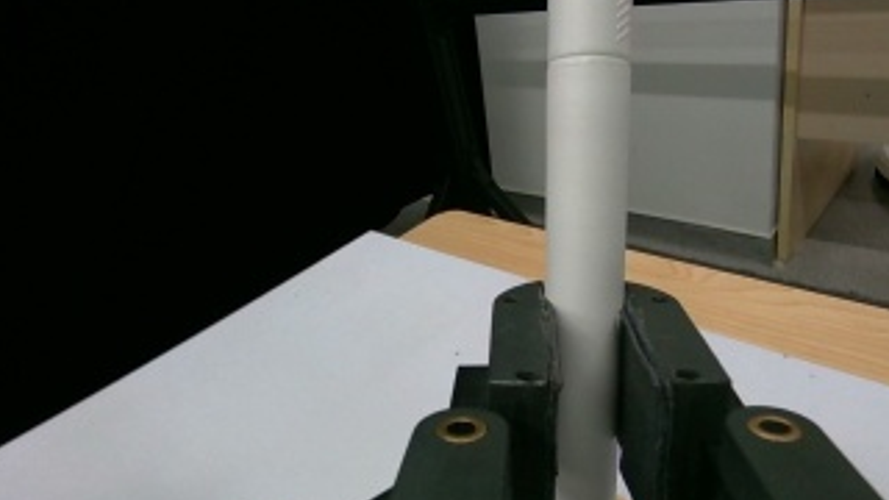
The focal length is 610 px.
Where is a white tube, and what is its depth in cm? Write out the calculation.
Position in the image: (590, 1)
Opposite edges: (549, 293), (622, 294)
Apparent size = sqrt((622 - 549)**2 + (294 - 293)**2) = 73 px
Actual size ~ 1.1 cm
Distance from the camera = focal length * actual size / apparent size = 610 * 1.1 / 73 = 9.2 cm
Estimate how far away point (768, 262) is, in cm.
149.4
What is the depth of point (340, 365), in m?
0.43
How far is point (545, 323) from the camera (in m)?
0.09
